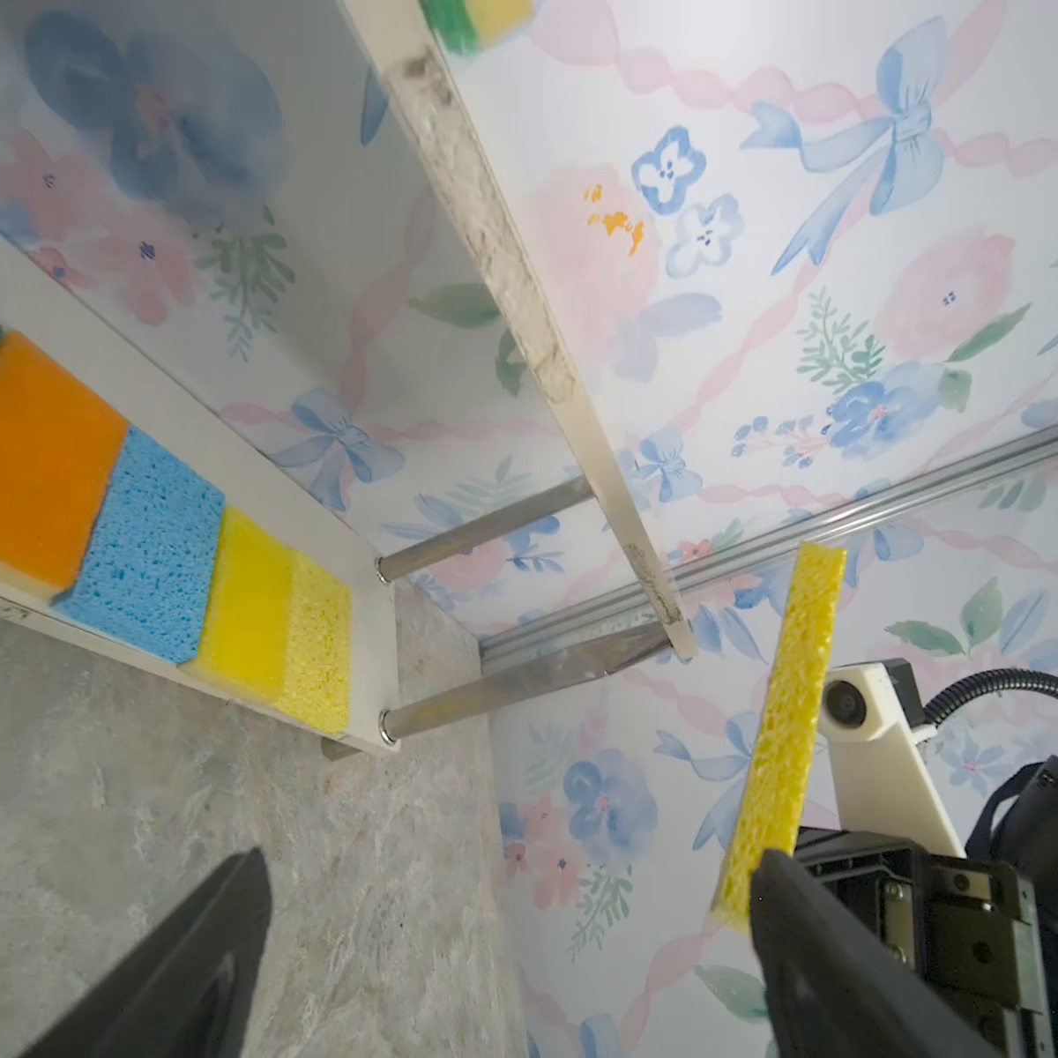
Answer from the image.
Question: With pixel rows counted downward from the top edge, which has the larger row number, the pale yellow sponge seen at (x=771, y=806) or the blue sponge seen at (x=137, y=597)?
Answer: the pale yellow sponge

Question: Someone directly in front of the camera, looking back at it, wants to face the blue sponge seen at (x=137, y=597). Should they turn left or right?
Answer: right

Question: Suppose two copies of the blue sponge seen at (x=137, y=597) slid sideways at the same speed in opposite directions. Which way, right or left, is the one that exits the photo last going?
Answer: right

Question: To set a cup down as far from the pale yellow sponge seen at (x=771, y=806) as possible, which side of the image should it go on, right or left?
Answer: left

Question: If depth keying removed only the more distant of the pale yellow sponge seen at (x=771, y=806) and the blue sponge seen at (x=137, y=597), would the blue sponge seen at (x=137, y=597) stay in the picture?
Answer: no

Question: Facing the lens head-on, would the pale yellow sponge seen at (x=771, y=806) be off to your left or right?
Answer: left

